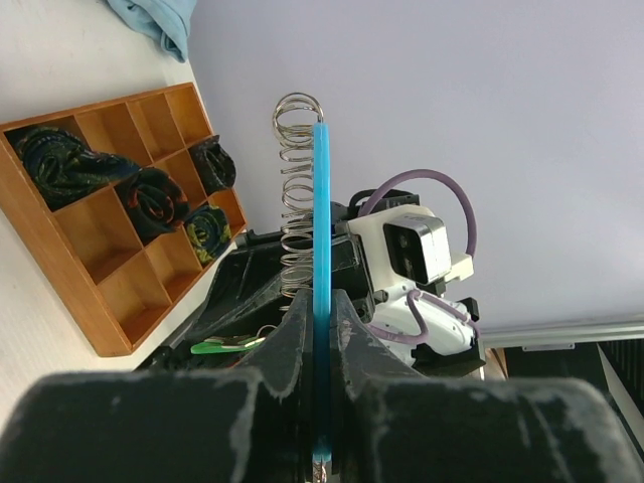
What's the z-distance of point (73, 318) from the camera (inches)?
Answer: 16.9 inches
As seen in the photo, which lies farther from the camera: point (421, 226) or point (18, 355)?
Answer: point (18, 355)
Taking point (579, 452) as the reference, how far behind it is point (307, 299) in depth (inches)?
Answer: 3.8 inches
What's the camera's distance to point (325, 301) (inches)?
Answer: 4.6 inches
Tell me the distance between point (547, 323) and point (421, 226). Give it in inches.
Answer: 28.7 inches
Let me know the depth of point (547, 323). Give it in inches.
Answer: 33.1 inches
